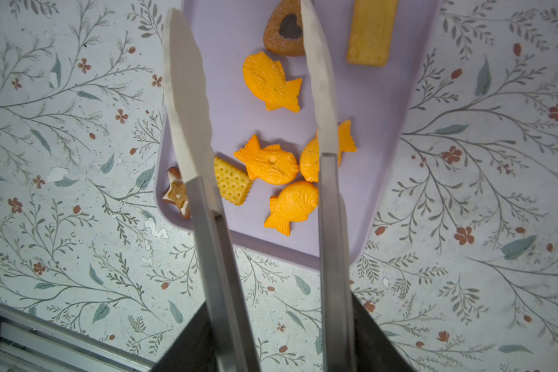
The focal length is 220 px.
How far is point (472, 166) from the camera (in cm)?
21.1
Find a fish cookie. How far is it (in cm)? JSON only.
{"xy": [296, 202], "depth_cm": 21.1}
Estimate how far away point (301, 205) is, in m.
0.212
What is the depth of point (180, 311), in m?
0.263
